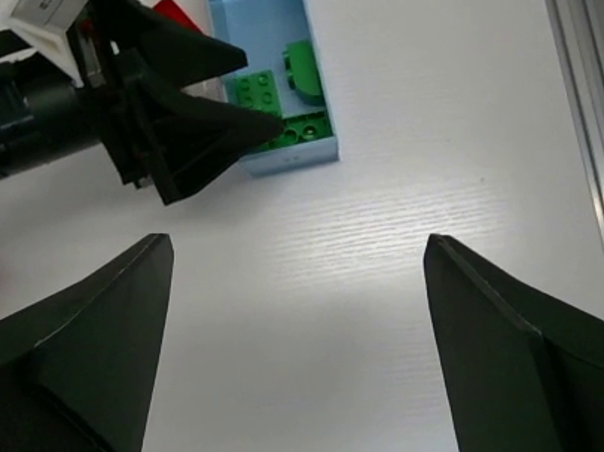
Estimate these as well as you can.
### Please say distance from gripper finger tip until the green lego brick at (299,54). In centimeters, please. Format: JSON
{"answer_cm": 33.3}

